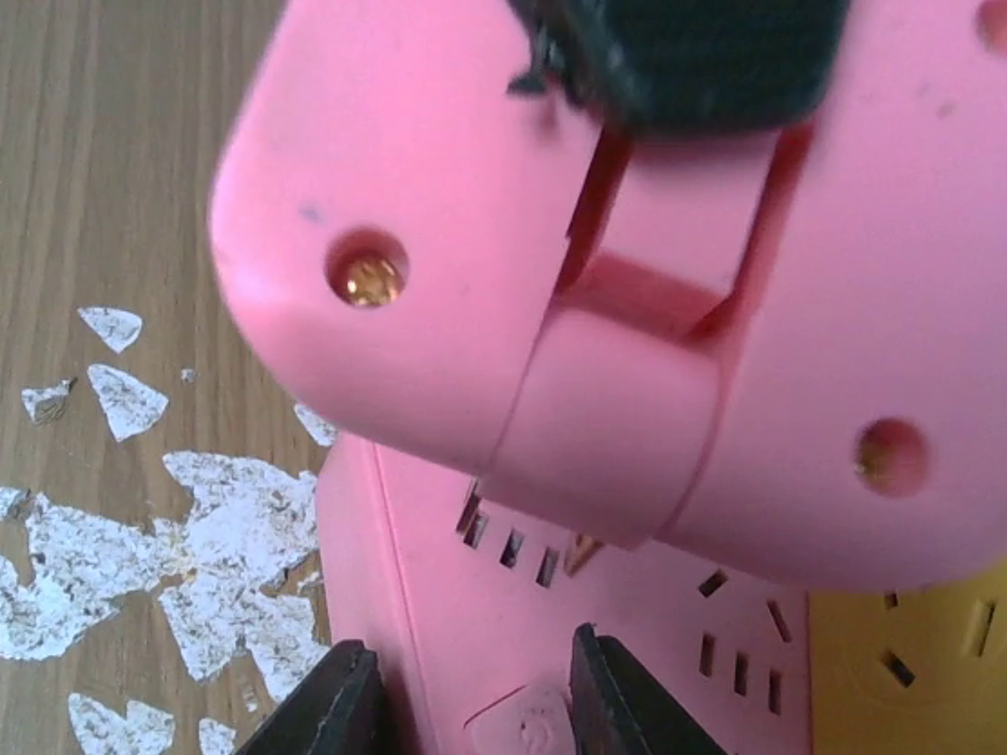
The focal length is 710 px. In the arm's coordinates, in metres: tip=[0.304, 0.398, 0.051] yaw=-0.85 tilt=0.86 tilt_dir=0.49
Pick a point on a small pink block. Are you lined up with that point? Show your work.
Small pink block: pixel (520, 741)
Going straight down, the gripper lands at: (477, 680)
Offset right in the picture ≈ 0.003 m
Offset up in the picture ≈ -0.008 m
Picture right, in the arm's axes = (cos(yaw), sin(yaw)) = (cos(-0.85), sin(-0.85)) = (0.660, -0.751)
Picture up, in the arm's axes = (-sin(yaw), cos(yaw)) = (0.751, 0.660)
Move = offset right × picture right + offset up × picture up = 0.003 × (0.660, -0.751) + (-0.008) × (0.751, 0.660) = (-0.004, -0.008) m
New position = tip + move = (0.304, 0.398) + (-0.004, -0.008) = (0.300, 0.390) m
Distance to move = √((-0.004)² + (-0.008)²) = 0.009 m
Lined up (within 0.02 m)? 0.009 < 0.02, so yes
